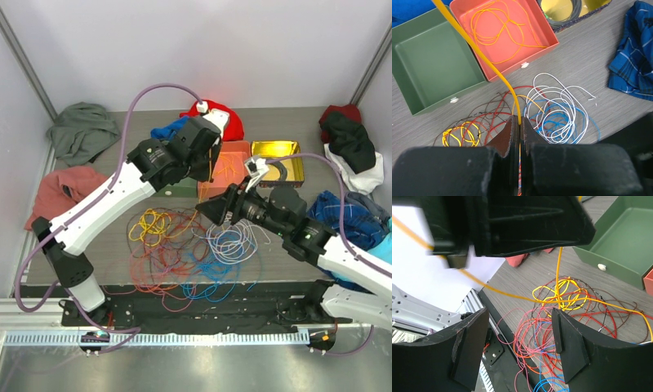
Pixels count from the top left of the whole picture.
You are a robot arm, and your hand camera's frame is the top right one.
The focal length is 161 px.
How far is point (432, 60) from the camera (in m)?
0.412
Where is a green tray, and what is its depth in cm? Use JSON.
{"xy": [432, 61], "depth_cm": 41.2}
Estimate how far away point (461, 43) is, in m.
0.415
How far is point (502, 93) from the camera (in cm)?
42.0
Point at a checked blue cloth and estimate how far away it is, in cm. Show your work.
Position in the image: (634, 61)
Edge pixels: (630, 7), (630, 94)
Size in pixels = 94 − 7 = 87 px
True size ≈ 23.1 cm
Distance = focal length × true size ÷ size in pixels = 161 × 23.1 ÷ 87 = 42.7 cm
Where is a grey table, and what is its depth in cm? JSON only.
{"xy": [584, 57], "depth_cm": 43.2}
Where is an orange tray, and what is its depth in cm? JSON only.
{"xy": [544, 32], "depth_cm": 40.6}
